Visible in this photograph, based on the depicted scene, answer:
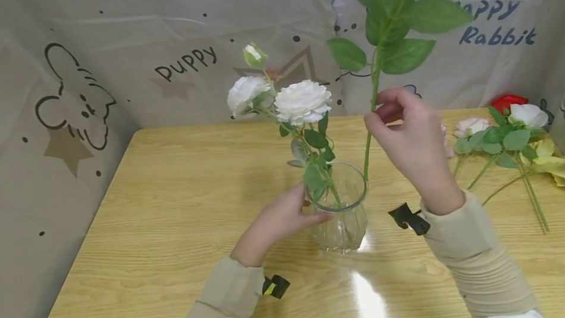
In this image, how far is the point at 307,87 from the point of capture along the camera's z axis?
366mm

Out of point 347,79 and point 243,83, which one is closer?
point 243,83

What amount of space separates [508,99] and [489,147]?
160 mm

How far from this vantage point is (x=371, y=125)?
300 millimetres

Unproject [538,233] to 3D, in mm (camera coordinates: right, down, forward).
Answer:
(471, 154, 488)

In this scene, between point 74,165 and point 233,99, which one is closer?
point 233,99

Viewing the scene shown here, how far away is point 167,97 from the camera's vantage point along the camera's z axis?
2.345 ft

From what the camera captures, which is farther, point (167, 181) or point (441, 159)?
point (167, 181)

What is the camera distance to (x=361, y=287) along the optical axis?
0.488 meters

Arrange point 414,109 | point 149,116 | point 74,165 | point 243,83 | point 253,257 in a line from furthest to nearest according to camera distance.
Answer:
point 149,116 → point 74,165 → point 243,83 → point 253,257 → point 414,109

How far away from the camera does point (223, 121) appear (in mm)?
782

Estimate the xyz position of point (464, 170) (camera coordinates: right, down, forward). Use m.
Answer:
(0.385, 0.028, 0.585)

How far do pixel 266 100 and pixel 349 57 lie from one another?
0.604ft

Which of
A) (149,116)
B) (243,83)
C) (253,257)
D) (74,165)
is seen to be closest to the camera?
(253,257)

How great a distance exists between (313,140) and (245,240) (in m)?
0.171

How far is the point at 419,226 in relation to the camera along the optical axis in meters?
0.301

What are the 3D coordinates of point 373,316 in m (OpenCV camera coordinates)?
(0.145, 0.279, 0.461)

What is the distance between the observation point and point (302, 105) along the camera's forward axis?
35.7 cm

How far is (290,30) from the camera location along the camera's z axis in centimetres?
54.8

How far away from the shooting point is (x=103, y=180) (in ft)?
2.323

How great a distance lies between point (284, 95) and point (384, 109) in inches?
5.05

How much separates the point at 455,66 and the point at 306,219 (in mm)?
525

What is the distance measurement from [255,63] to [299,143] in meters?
0.133
